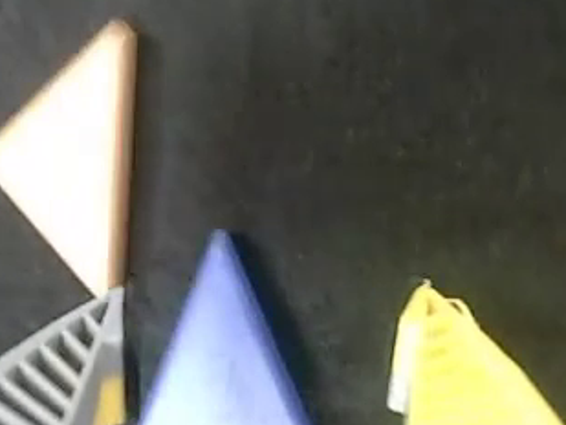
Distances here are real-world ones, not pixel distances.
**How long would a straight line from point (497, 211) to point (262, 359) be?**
About 4.5 cm apart.

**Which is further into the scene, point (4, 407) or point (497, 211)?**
Point (497, 211) is the more distant one.

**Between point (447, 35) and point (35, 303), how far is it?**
approx 8.3 cm

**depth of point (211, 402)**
Maybe 14.4 cm.

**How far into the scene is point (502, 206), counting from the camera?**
Roughly 13.8 cm from the viewpoint.

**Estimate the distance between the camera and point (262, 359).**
14.3 cm or so.

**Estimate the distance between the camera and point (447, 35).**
Approximately 13.6 cm.

